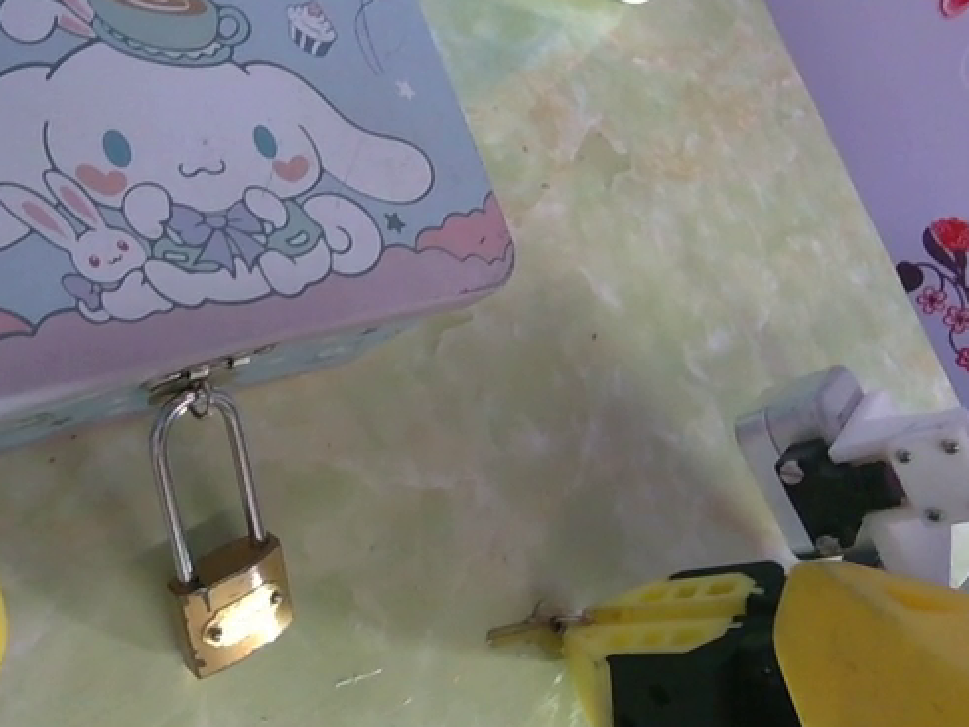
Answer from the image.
How far across, left or right, is the brass padlock at x=231, y=594 from the jaws in cm? Digits only. Count right as positive. Answer: -3.9
How much up or down, in end-effector terms, separates the jaws' aim from the brass padlock at x=231, y=594 in cm? Digits only. Use signs: + is up. Answer: -8.4
If the hand keeps moving straight where it points, how far until the fingertips are level with the brass padlock at x=231, y=594 in cm? Digits only. Answer: 6.4
